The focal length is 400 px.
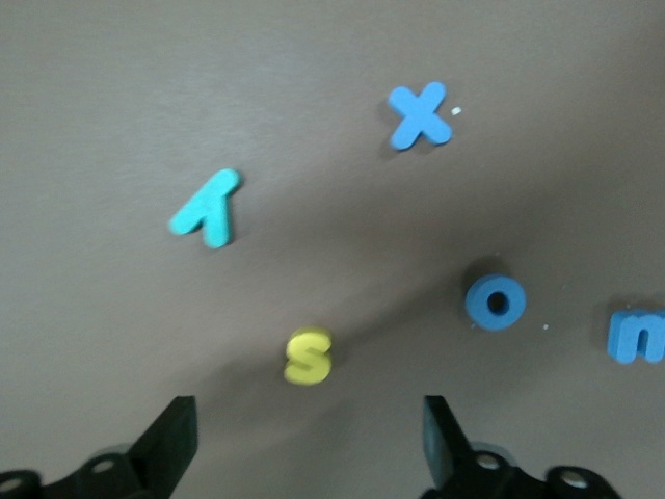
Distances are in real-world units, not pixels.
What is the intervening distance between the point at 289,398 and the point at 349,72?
0.480 ft

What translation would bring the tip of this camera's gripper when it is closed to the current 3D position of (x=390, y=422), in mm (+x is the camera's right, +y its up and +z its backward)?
(37, -19, -29)

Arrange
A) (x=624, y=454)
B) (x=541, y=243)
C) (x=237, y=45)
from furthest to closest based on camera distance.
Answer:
(x=624, y=454)
(x=541, y=243)
(x=237, y=45)

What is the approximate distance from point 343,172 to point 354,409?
110mm

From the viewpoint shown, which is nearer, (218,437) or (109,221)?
(109,221)

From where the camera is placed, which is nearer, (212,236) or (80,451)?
(212,236)

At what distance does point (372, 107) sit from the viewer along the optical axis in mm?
166

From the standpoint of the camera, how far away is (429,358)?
0.188 m

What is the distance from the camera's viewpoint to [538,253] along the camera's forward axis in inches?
7.12

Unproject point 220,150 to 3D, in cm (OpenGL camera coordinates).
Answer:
(-4.8, 4.3, -16.7)

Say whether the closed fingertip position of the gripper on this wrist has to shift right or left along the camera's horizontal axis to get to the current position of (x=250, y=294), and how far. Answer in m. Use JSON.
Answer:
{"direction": "left", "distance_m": 0.027}

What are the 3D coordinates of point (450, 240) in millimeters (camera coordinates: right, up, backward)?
(51, 6, -178)

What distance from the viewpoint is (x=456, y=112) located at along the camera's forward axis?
16.8cm

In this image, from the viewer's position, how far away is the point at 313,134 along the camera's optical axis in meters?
0.167

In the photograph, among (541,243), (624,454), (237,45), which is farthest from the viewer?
(624,454)

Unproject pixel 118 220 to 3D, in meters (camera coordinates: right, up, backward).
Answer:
(-0.092, 0.014, -0.170)

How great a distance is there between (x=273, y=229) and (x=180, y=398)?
0.247 ft

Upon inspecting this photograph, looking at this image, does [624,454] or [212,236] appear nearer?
[212,236]

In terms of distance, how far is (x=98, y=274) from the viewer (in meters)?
0.174

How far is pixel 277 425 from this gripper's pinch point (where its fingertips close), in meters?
0.037

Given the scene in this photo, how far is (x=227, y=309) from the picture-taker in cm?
17.9

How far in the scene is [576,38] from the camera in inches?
6.49

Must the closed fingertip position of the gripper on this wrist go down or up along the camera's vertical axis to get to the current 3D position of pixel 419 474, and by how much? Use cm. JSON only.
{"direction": "down", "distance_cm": 4.7}

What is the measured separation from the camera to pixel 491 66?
16.5 centimetres

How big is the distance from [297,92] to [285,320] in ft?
0.321

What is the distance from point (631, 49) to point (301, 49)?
137 mm

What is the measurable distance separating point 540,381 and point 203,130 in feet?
0.629
